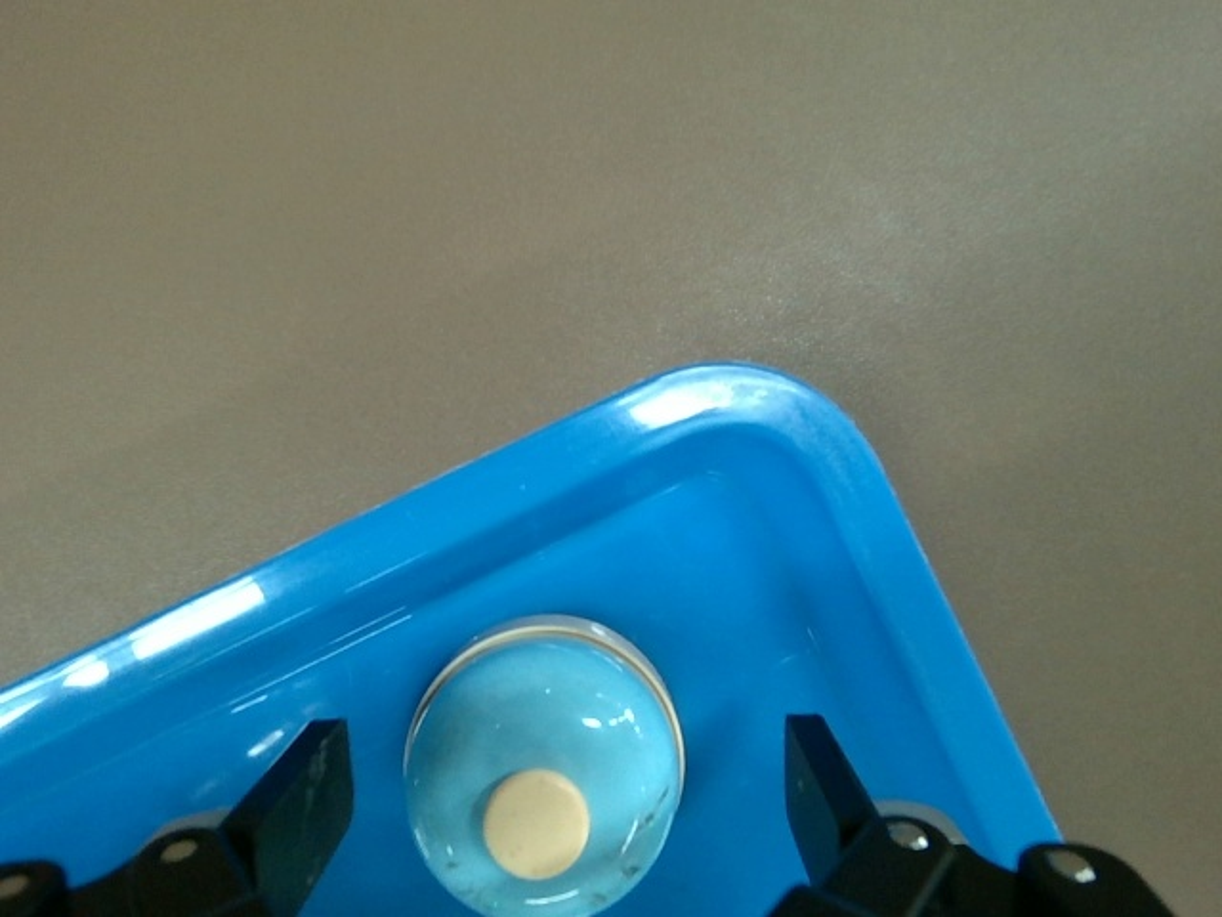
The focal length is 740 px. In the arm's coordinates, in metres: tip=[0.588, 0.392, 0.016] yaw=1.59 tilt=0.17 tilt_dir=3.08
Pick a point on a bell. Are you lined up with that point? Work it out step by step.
Bell: at (543, 770)
Going straight down, the gripper lands at: (566, 730)
Error right in the picture ≈ -0.003 m
Error up in the picture ≈ 0.000 m
Picture right, in the arm's axes = (cos(yaw), sin(yaw)) = (cos(1.59), sin(1.59)) = (-0.019, 1.000)
Picture up, in the arm's axes = (-sin(yaw), cos(yaw)) = (-1.000, -0.019)
Move = error right * picture right + error up * picture up = -0.003 * (-0.019, 1.000) + 0.000 * (-1.000, -0.019) = (0.000, -0.003) m
Target = tip + move = (0.588, 0.392) + (0.000, -0.003) = (0.588, 0.389) m
Length of the move = sqrt(0.000^2 + (-0.003)^2) = 0.003 m
Lined up (within 0.02 m)? 0.003 < 0.02, so yes
